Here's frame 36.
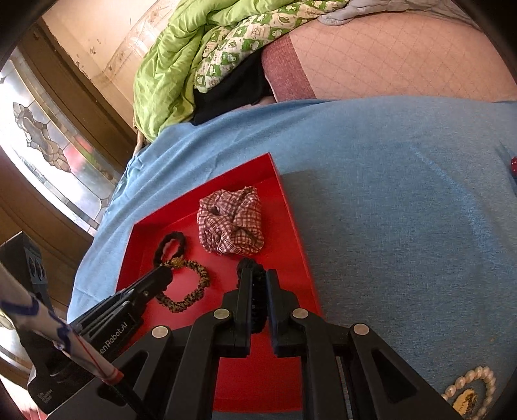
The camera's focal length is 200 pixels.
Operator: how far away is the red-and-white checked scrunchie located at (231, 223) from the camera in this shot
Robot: 0.179 meters
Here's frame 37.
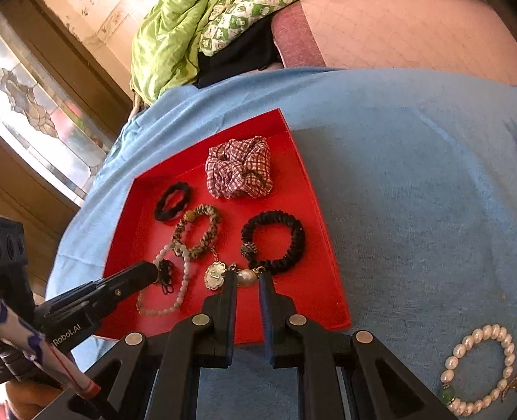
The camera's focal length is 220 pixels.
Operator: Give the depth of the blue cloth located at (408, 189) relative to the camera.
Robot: 0.153 meters
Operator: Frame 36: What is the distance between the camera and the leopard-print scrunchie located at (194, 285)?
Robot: 0.197 meters
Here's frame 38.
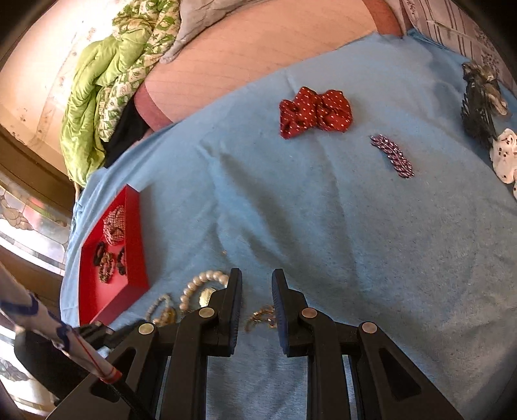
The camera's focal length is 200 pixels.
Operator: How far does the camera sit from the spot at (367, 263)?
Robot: 0.131 meters
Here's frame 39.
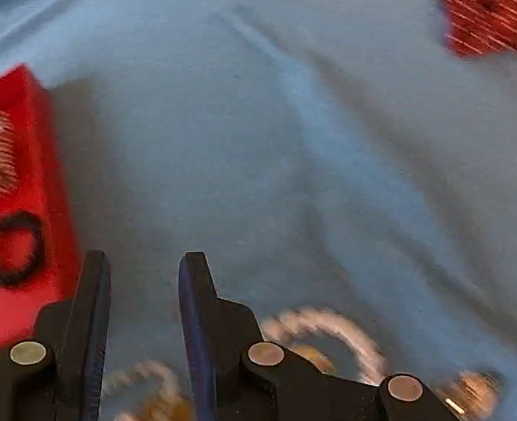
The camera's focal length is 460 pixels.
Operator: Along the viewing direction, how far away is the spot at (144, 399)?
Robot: 0.209 meters
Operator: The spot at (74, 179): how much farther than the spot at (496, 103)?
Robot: 0.057 meters
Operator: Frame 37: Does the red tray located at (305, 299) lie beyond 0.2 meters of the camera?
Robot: no
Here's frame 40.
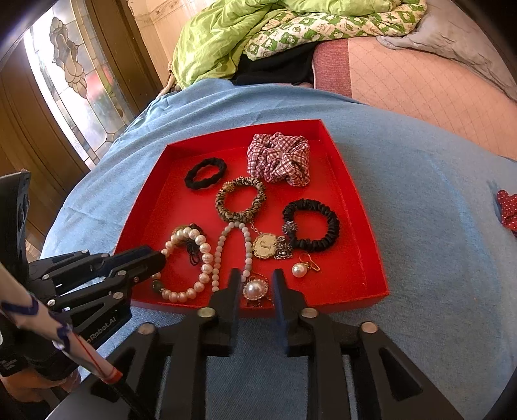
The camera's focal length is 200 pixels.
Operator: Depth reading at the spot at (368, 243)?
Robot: 0.133 meters
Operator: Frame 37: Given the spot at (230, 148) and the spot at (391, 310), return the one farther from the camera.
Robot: the spot at (230, 148)
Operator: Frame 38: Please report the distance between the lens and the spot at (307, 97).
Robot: 0.192 meters
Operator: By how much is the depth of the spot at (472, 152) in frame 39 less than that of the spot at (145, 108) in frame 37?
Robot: 0.429 meters
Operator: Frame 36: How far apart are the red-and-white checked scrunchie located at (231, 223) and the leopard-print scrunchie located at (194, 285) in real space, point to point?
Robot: 0.080 meters
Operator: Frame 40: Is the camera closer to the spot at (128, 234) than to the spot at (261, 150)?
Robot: yes
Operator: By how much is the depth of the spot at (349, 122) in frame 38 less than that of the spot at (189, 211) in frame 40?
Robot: 0.049 meters
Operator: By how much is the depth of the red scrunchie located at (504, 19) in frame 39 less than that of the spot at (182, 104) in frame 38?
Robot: 0.216 meters
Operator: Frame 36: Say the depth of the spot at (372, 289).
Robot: 0.121 meters
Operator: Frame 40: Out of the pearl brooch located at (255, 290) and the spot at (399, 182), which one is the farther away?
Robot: the spot at (399, 182)
